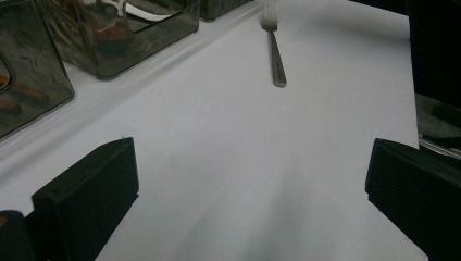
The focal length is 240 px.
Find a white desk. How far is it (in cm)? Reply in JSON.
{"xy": [228, 163], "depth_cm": 16.5}
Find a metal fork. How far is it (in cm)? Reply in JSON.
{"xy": [274, 49], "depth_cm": 28.3}
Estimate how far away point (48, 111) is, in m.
0.174
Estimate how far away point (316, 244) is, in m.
0.134
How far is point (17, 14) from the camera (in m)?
0.135
